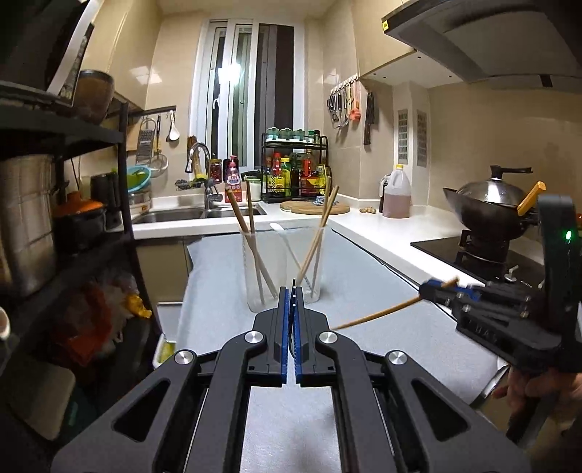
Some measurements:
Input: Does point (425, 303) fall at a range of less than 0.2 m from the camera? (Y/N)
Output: N.
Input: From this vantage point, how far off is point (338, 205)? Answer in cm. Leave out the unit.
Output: 113.1
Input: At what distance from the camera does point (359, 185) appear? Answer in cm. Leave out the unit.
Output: 106.3
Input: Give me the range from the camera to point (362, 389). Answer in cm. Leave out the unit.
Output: 5.3
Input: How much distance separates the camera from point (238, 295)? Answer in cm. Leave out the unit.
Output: 44.7
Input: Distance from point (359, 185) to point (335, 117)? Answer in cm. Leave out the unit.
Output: 47.1
